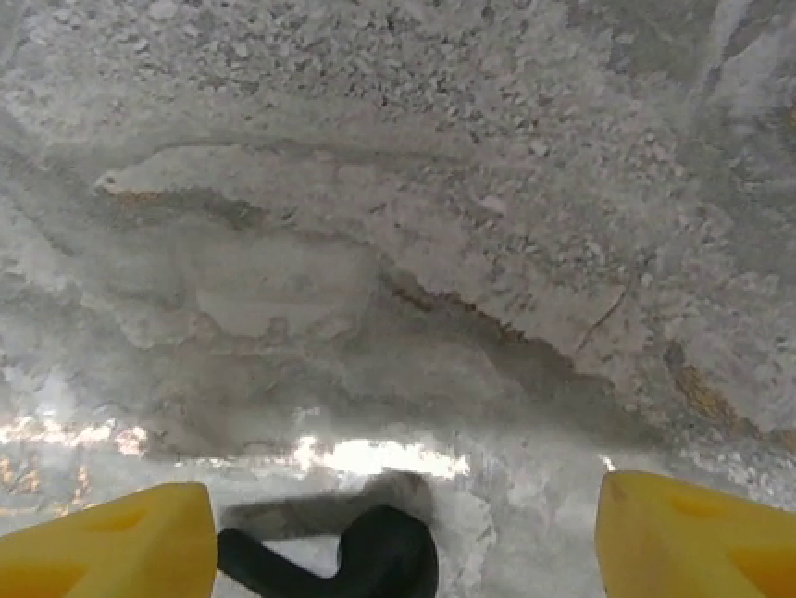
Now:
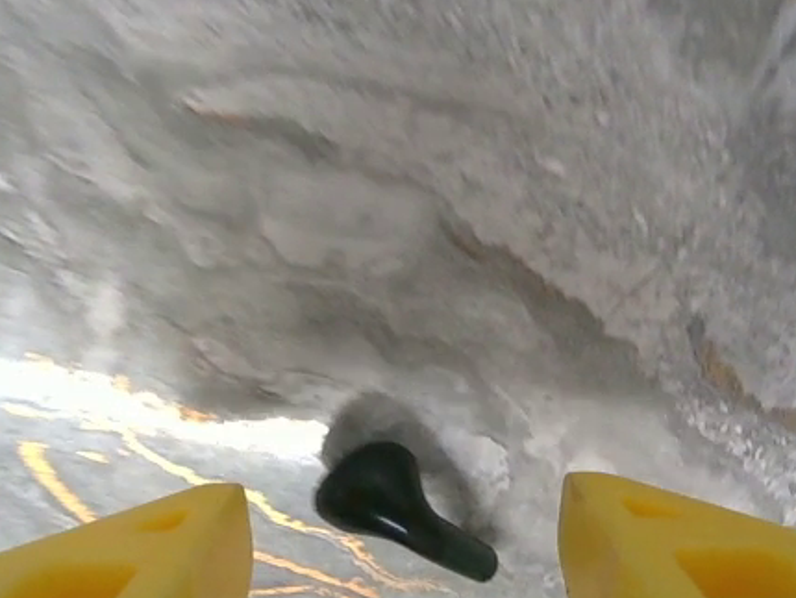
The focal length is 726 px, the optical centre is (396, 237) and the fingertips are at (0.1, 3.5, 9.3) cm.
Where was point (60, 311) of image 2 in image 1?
[9, 409]
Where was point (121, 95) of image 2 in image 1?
[36, 186]
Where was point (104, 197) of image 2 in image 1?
[36, 290]
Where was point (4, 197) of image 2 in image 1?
out of view
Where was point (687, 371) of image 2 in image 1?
[671, 401]
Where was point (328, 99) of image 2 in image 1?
[245, 164]
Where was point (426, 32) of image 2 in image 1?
[336, 83]
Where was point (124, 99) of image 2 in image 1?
[40, 189]
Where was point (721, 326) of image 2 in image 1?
[701, 350]
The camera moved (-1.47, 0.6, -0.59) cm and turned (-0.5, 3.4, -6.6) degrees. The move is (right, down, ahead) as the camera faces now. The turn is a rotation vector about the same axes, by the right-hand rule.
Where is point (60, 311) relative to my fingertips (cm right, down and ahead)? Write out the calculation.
Same point in image 1: (9, 409)
Lens distortion: small
With the camera's turn undone = (9, 409) rotated by (0.5, -3.4, 6.6) degrees = (-65, 359)
Parallax in x = -65 - 60 = -125 px
Pixels from centre = -65 - 396 = -461 px
Depth = (focal length * move right - pixels from centre * move ahead) / parallax = (726 * (-1.47) - (-461) * (-0.59)) / (-125) = (-1067.22 - 271.99) / (-125) = -1339.21 / (-125) = 10.7 cm
Right of the camera = (x - centre x) * depth / focal length = (60 - 396) * 10.7 / 726 = -5.0 cm
Down from the camera = (y - centre y) * depth / focal length = (311 - 237) * 10.7 / 726 = 1.1 cm
Offset = (right, down, depth) - fingertips = (-5.0, 1.1, 10.7) - (0.1, 3.5, 9.3) = (-5.1, -2.4, 1.4) cm
Would the fingertips close on that exact spot? no
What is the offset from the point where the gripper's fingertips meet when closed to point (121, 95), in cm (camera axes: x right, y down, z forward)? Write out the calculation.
Same point in image 1: (36, 186)
Lens distortion: small
With the camera's turn undone = (36, 186) rotated by (0.5, -3.4, 6.6) degrees = (-11, 133)
Parallax in x = -11 - 121 = -132 px
Pixels from centre = -11 - 396 = -407 px
Depth = (focal length * move right - pixels from centre * move ahead) / parallax = (726 * (-1.47) - (-407) * (-0.59)) / (-132) = (-1067.22 - 240.13) / (-132) = -1307.35 / (-132) = 9.9 cm
Right of the camera = (x - centre x) * depth / focal length = (121 - 396) * 9.9 / 726 = -3.8 cm
Down from the camera = (y - centre y) * depth / focal length = (95 - 237) * 9.9 / 726 = -1.9 cm
Offset = (right, down, depth) - fingertips = (-3.8, -1.9, 9.9) - (0.1, 3.5, 9.3) = (-3.9, -5.4, 0.6) cm
Would the fingertips close on that exact spot? no
